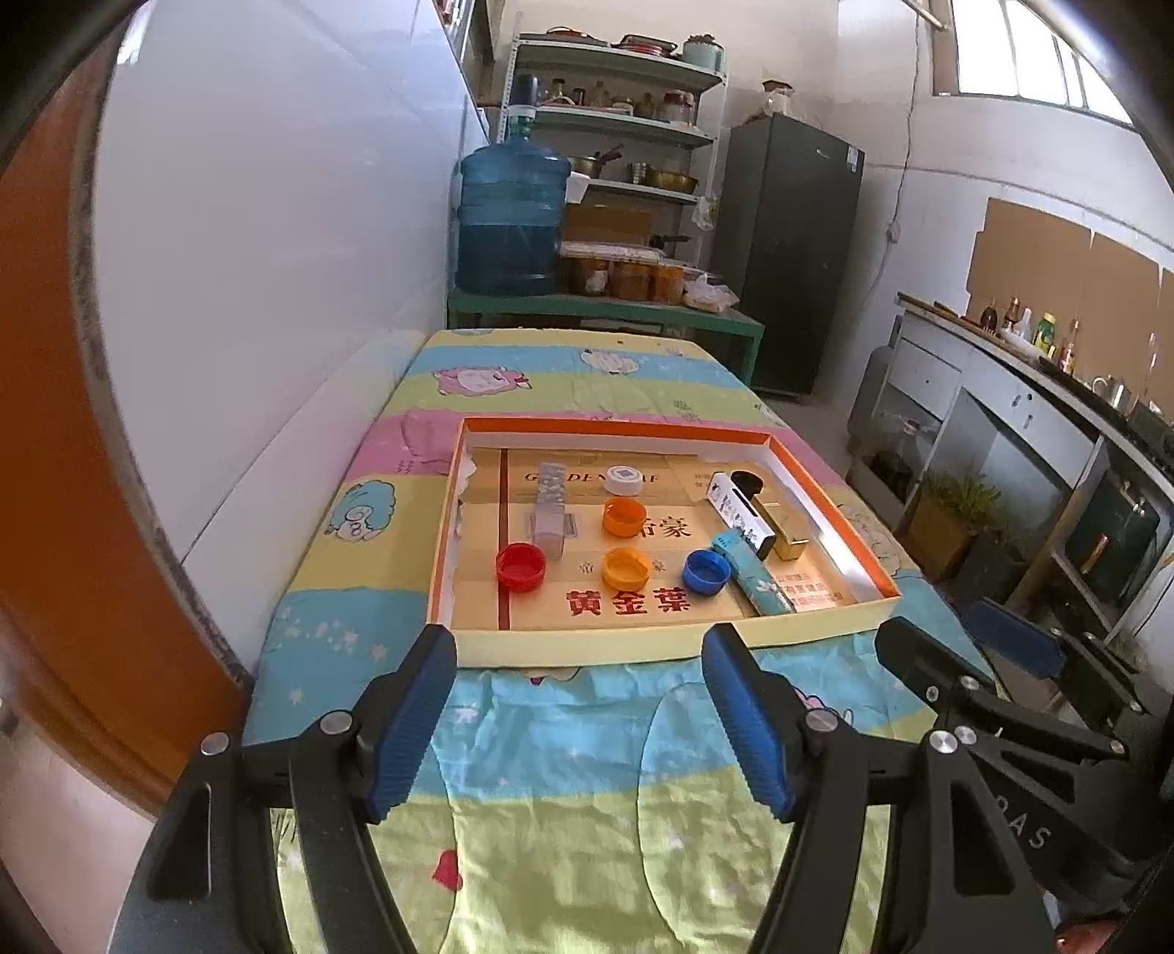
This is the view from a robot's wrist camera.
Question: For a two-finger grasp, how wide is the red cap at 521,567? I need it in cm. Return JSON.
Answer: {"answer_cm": 3.1}

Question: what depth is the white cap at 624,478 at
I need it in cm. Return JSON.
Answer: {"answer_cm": 35.6}

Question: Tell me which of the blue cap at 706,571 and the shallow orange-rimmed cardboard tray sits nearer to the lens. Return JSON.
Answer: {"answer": "shallow orange-rimmed cardboard tray"}

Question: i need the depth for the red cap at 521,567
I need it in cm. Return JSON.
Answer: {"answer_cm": 27.8}

